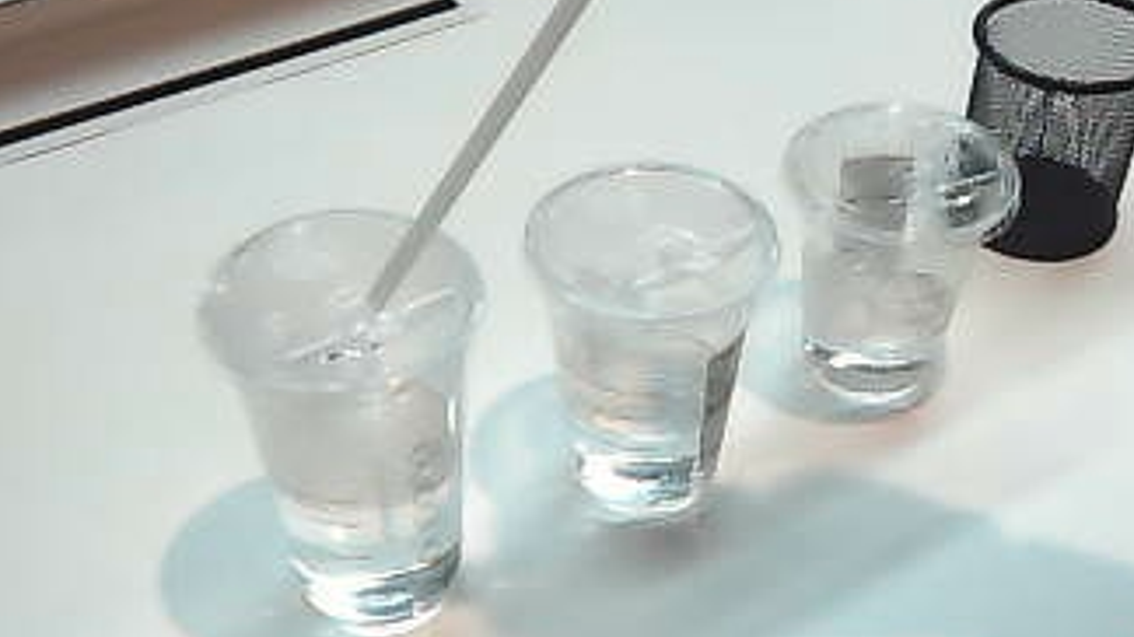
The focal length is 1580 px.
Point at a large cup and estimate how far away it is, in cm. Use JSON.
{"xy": [348, 383], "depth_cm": 51.6}
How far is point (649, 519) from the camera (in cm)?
66.8
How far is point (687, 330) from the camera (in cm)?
58.5
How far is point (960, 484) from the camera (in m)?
0.681
